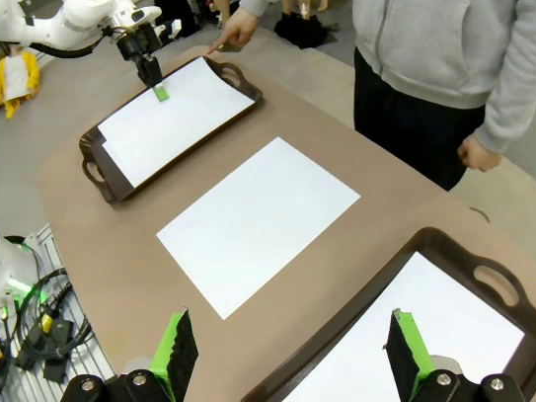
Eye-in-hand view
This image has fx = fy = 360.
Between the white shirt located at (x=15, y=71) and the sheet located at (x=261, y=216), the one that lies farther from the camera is the white shirt.
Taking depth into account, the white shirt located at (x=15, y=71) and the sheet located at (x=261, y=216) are 3.83 meters apart.
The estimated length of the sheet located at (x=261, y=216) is 0.29 meters.
